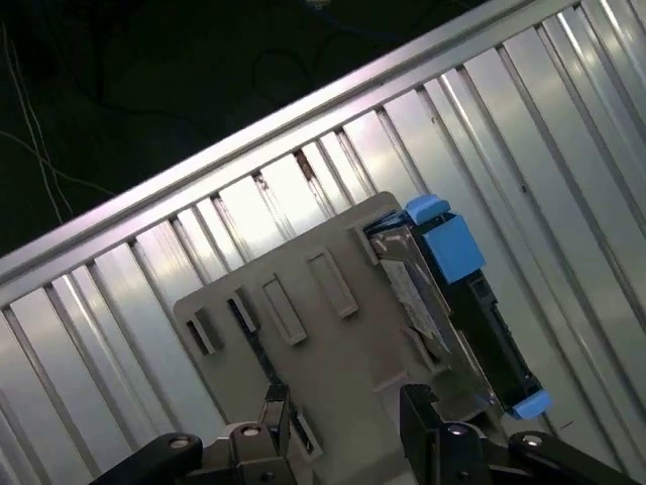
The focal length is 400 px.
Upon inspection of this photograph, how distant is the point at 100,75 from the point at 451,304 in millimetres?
1300

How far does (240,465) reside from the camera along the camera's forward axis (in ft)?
0.320

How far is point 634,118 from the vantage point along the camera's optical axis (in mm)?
351

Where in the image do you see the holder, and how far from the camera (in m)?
[303, 333], 0.322 m

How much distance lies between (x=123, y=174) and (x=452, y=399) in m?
1.120

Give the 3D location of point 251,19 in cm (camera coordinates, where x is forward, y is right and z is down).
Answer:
(115.5, -20.0, -66.0)

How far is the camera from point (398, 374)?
13.12 inches

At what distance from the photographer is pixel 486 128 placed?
1.138ft

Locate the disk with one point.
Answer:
(414,293)

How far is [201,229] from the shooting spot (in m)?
0.340

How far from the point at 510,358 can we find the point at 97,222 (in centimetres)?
32.2

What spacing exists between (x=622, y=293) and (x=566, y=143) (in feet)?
0.458

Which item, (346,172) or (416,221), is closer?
(416,221)

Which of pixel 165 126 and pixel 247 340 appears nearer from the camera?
pixel 247 340

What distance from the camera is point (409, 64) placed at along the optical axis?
1.138 feet

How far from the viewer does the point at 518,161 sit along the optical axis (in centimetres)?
34.6

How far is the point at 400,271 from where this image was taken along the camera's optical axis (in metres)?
0.250

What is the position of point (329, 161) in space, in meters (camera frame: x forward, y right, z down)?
(0.345, 0.008, -0.074)

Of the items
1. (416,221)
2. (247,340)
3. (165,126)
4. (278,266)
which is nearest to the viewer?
(416,221)
